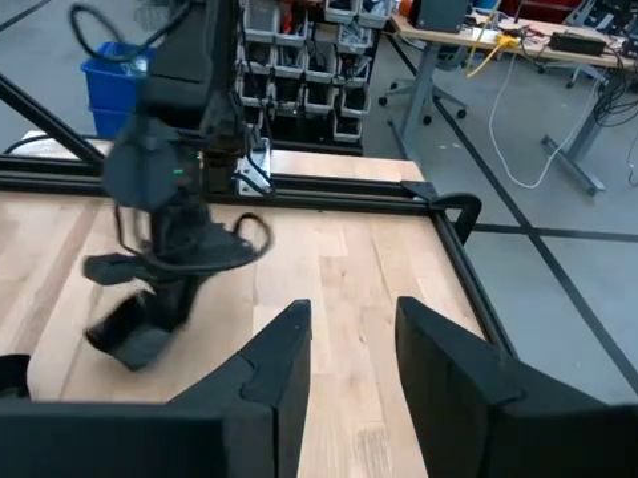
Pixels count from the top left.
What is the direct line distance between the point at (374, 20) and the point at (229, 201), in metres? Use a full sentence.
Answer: The point at (374, 20) and the point at (229, 201) are 1.70 m apart.
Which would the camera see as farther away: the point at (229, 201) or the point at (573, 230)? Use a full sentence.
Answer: Of the point at (229, 201) and the point at (573, 230), the more distant from the viewpoint is the point at (573, 230).
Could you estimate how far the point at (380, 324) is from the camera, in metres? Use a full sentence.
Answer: From where the picture was taken, the point at (380, 324) is about 0.56 m away.
